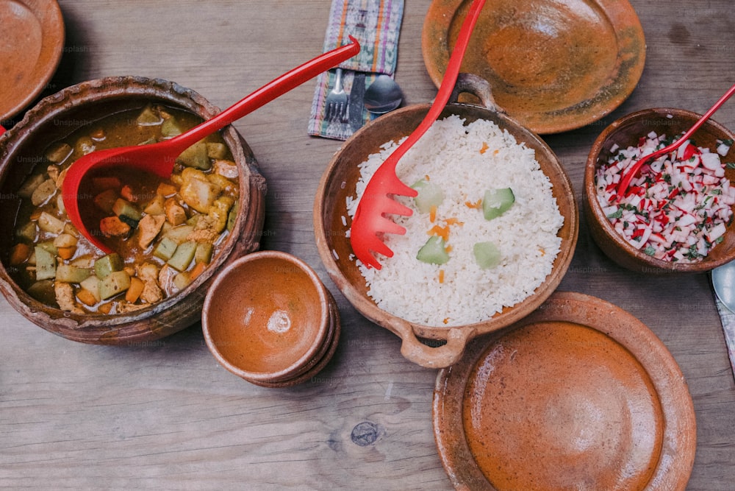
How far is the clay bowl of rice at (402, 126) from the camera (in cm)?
63.0
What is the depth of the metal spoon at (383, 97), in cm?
71.2
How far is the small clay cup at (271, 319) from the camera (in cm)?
62.4
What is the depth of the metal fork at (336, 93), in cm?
72.3
